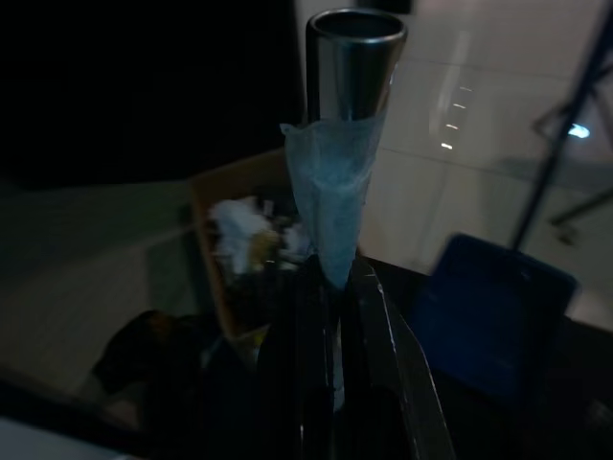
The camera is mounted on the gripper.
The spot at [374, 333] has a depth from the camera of 72 millimetres.
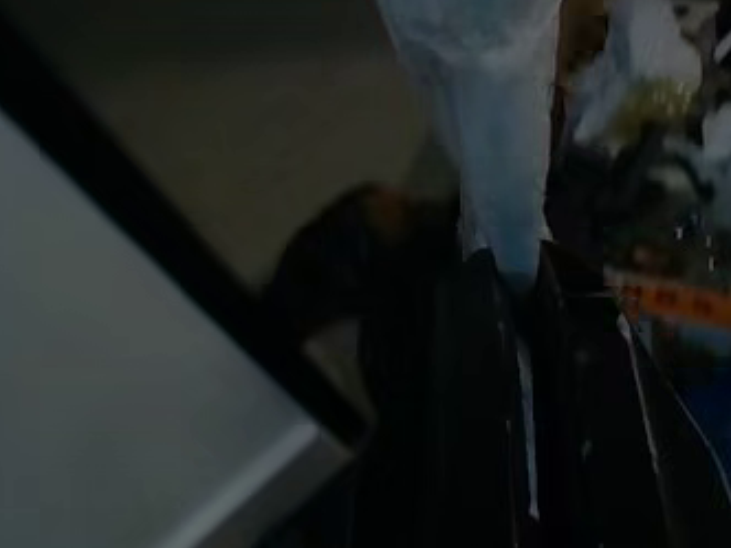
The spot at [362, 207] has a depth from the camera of 799 millimetres.
